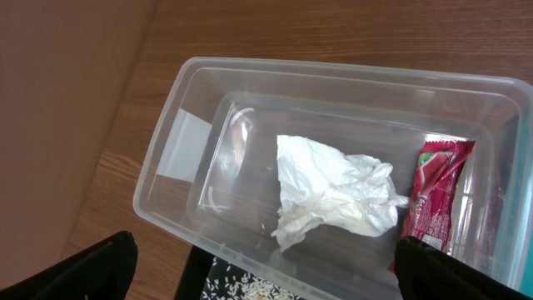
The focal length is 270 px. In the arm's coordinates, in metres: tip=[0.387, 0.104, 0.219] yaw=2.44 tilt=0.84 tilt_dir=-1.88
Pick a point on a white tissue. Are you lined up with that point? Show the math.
White tissue: pixel (337, 192)
Spot straight below the gripper: (347, 239)
Gap right in the picture ≈ -0.002 m
Gap up in the picture ≈ 0.044 m
Picture right, in the arm's axes = (cos(yaw), sin(yaw)) = (cos(2.44), sin(2.44)) = (-0.764, 0.645)
Picture up, in the arm's axes = (-sin(yaw), cos(yaw)) = (-0.645, -0.764)
Move = gap right × picture right + gap up × picture up = -0.002 × (-0.764, 0.645) + 0.044 × (-0.645, -0.764) = (-0.027, -0.035) m
Target = tip + move = (0.387, 0.104) + (-0.027, -0.035) = (0.360, 0.069) m
Distance to move = √((-0.027)² + (-0.035)²) = 0.044 m
Lined up (within 0.02 m)? 0.044 ≥ 0.02, so no
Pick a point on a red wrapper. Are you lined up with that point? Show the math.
Red wrapper: pixel (443, 157)
Spot straight below the gripper: (347, 239)
Gap right in the picture ≈ 0.097 m
Gap up in the picture ≈ 0.074 m
Picture right, in the arm's axes = (cos(yaw), sin(yaw)) = (cos(2.44), sin(2.44)) = (-0.764, 0.645)
Picture up, in the arm's axes = (-sin(yaw), cos(yaw)) = (-0.645, -0.764)
Move = gap right × picture right + gap up × picture up = 0.097 × (-0.764, 0.645) + 0.074 × (-0.645, -0.764) = (-0.122, 0.006) m
Target = tip + move = (0.387, 0.104) + (-0.122, 0.006) = (0.265, 0.110) m
Distance to move = √((-0.122)² + 0.006²) = 0.122 m
Lined up (within 0.02 m)? 0.122 ≥ 0.02, so no
